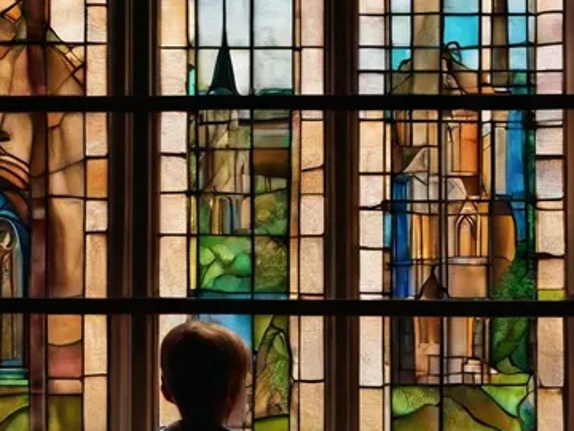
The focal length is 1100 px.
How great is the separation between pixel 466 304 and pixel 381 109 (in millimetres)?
511

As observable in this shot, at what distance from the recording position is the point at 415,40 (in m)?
2.72

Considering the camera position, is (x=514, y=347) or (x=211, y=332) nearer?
(x=211, y=332)

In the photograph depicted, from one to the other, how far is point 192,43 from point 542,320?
3.60ft

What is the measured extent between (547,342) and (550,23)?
0.78 metres

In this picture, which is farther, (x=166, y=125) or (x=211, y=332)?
(x=166, y=125)

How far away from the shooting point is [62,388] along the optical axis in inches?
107

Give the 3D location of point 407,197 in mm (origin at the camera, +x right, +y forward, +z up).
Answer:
(294, 2688, 45)

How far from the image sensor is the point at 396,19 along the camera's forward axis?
2728 mm

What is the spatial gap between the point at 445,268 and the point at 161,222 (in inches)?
27.8

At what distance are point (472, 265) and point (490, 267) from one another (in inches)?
1.7

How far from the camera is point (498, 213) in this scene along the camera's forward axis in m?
2.67

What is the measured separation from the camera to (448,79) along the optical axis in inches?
107

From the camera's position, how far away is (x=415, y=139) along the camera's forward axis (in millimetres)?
2698

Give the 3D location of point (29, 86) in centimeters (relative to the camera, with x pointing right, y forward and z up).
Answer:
(-64, 279, 32)

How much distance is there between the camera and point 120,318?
8.82ft

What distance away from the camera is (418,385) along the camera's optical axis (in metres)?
2.66

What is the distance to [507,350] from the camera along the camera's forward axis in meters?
2.65

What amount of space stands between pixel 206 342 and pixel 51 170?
0.79m

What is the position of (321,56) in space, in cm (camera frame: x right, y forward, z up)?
(9, 273, 39)
